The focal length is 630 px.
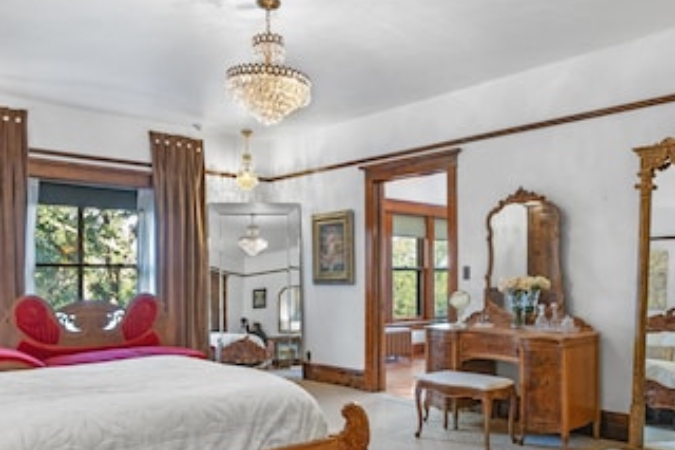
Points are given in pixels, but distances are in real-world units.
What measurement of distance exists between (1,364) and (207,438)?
9.47 ft

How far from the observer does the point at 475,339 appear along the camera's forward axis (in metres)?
4.97

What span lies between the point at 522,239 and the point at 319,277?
2.64 meters

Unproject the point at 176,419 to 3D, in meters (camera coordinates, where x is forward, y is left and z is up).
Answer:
(2.49, 0.66, -0.79)

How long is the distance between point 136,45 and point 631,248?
384 centimetres

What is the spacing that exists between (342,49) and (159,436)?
319 cm

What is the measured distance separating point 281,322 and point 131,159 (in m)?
2.43

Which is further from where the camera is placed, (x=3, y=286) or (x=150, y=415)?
(x=3, y=286)

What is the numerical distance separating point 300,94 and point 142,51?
62.2 inches

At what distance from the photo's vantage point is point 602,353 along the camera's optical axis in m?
4.65

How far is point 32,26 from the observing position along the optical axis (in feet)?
13.9

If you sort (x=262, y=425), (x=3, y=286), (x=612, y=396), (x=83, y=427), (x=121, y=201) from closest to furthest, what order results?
1. (x=83, y=427)
2. (x=262, y=425)
3. (x=612, y=396)
4. (x=3, y=286)
5. (x=121, y=201)

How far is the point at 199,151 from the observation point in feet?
22.5

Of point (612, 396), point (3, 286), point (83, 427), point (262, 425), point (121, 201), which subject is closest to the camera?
point (83, 427)

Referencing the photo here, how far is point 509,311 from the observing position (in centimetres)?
512

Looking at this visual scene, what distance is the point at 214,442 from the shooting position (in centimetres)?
255

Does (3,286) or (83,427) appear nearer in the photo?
(83,427)

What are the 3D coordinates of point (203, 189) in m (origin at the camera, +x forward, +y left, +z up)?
(6.83, 1.46, 0.37)

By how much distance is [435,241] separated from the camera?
31.9 feet

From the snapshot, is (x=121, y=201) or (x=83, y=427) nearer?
(x=83, y=427)

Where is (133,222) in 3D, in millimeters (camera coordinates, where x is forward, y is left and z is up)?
(6575, 2135, 4)

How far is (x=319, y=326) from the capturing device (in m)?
7.07

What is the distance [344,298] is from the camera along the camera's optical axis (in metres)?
6.80
